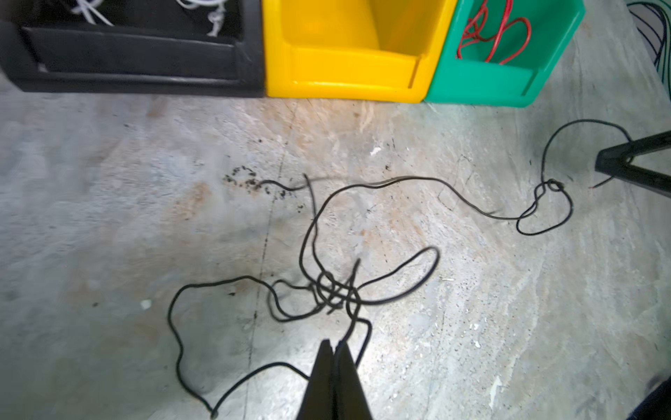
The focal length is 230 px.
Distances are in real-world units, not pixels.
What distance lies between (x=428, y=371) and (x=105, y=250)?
0.740 feet

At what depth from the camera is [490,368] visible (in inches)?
7.52

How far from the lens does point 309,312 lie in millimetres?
160

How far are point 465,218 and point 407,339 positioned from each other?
0.111m

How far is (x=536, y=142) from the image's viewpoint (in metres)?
0.257

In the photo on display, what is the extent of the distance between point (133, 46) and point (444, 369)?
274mm

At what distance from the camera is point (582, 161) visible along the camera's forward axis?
0.274 m

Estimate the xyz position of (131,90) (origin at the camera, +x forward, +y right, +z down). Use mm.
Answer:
(131, -111, -65)

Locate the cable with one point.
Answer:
(334, 291)

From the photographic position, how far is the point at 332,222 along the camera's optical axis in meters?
0.176

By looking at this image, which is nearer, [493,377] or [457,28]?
[457,28]

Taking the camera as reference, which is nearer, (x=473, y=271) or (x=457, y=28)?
(x=457, y=28)

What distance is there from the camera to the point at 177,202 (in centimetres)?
15.0

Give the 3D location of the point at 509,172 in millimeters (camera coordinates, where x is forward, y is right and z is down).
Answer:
(237, 181, -41)

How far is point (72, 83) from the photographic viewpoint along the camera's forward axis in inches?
4.74

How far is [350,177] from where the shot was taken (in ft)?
0.614

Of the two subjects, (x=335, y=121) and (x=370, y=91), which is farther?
(x=335, y=121)

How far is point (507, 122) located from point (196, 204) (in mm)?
305
